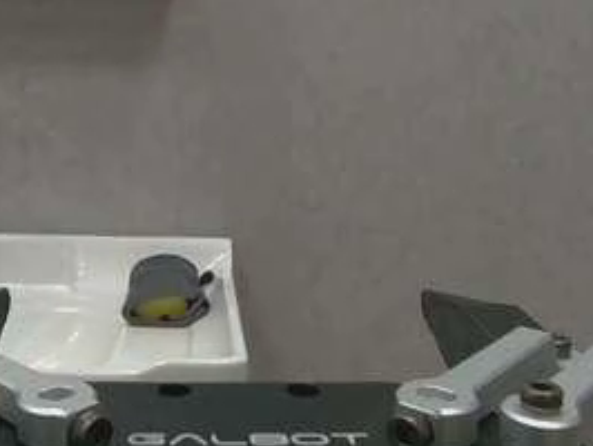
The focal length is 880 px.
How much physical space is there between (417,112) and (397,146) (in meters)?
0.06

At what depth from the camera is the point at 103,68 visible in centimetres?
119.8

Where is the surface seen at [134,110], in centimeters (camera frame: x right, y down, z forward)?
(-23.0, -15.9, 121.5)

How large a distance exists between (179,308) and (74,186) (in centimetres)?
28.9

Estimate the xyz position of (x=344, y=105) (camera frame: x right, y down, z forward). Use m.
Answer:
(0.066, -0.168, 1.255)

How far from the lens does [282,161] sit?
4.133 ft

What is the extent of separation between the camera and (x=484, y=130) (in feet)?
4.22

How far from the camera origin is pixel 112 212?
48.76 inches

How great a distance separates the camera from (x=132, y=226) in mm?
1246

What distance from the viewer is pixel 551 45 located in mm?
1275

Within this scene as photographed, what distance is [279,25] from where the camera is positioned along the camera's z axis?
48.06 inches

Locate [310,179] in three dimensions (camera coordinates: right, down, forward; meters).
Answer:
(0.018, -0.064, 1.271)

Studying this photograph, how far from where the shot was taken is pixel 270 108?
4.076ft

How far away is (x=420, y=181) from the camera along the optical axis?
1.29 meters
